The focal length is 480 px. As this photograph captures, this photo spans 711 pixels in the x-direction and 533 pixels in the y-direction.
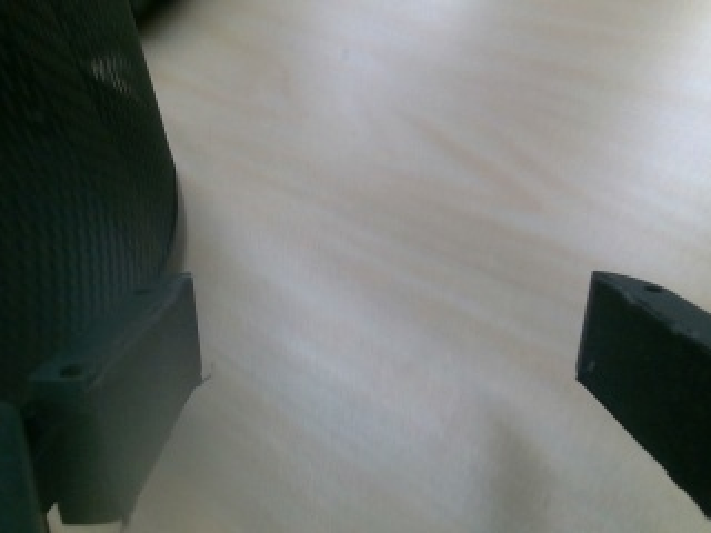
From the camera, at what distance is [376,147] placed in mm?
186

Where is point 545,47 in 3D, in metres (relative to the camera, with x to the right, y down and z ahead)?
(0.088, -0.101, 0.224)

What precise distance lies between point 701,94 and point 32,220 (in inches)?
9.70

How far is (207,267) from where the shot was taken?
0.512 feet

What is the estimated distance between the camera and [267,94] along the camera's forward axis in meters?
0.204

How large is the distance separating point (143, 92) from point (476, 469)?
0.431ft

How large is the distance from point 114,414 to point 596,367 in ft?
0.274

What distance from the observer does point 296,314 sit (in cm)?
14.7

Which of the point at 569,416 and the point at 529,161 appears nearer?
the point at 569,416

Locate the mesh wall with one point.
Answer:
(9, 167)

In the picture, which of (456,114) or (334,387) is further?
(456,114)

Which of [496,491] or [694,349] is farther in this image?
[496,491]

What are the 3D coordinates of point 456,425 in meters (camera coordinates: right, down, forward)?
(0.027, 0.042, 0.129)

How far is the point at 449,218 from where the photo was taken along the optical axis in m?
0.167

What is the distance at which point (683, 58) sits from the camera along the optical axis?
0.219m

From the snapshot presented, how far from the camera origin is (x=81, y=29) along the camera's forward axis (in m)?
0.107

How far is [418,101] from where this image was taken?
0.202 m

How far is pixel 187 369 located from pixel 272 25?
0.653ft
